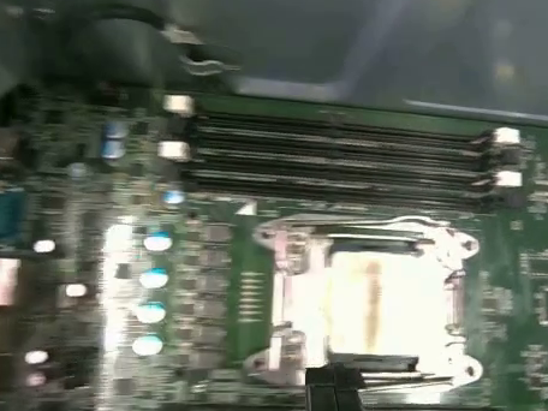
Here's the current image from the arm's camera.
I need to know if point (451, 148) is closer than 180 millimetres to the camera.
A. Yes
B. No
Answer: B
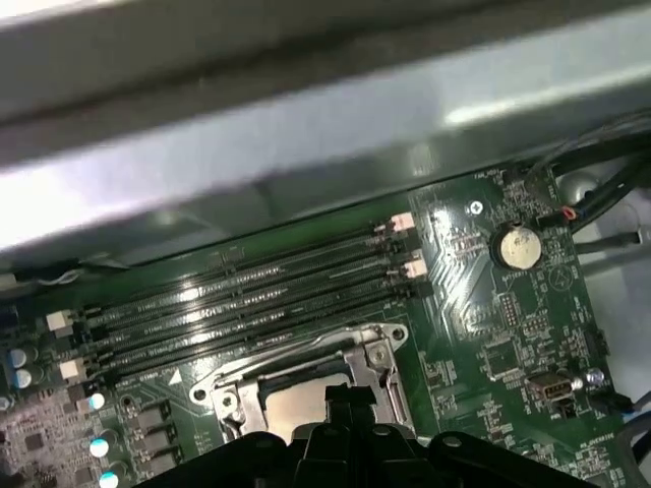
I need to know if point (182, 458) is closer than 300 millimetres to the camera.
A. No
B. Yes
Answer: B
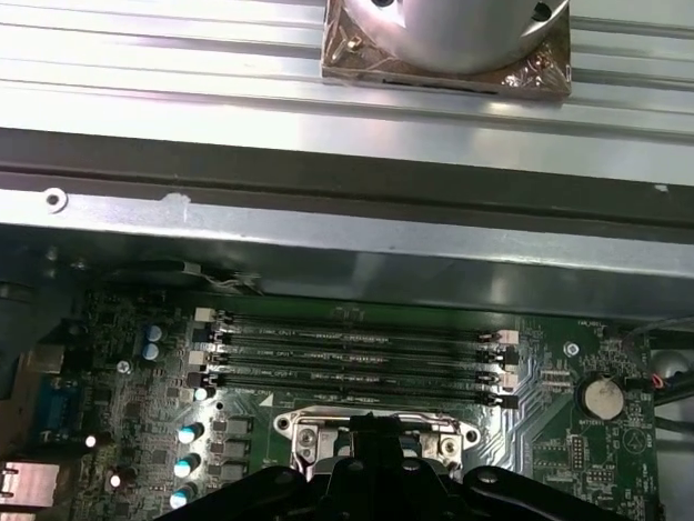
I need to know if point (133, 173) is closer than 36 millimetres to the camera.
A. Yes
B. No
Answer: B
